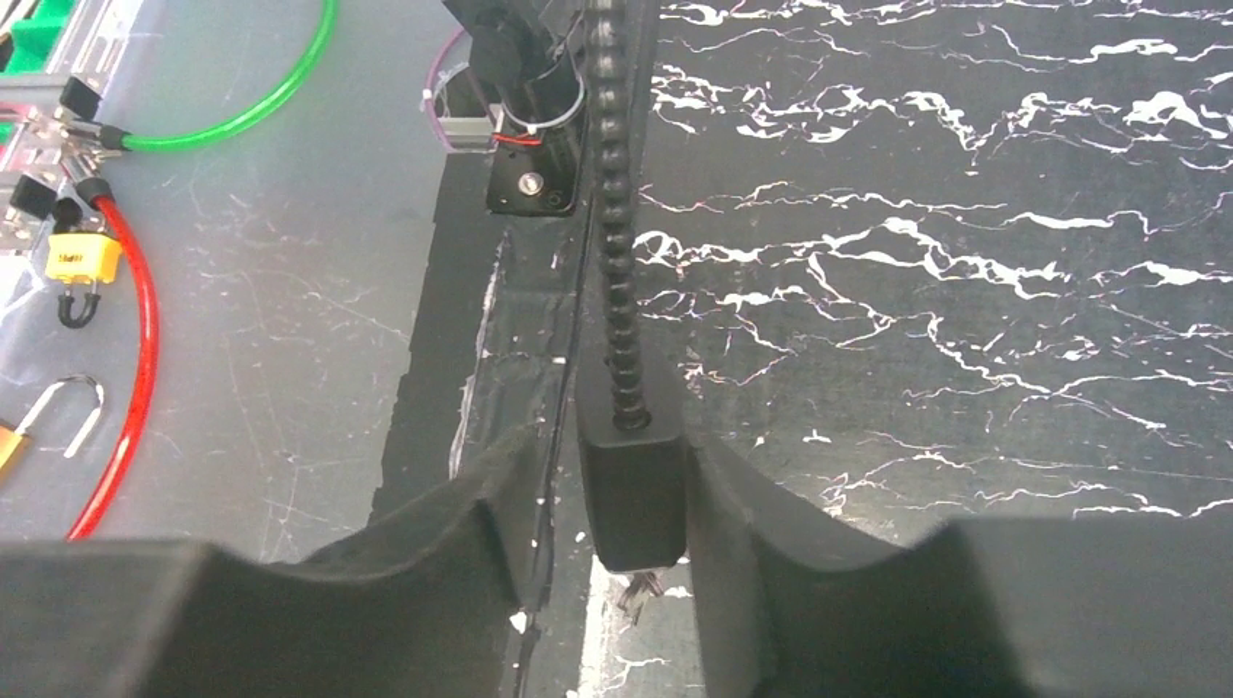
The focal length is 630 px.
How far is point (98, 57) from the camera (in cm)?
62.3
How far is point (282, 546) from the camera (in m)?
0.43
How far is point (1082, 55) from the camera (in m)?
0.45
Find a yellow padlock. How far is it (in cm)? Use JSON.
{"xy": [80, 262], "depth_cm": 51.2}
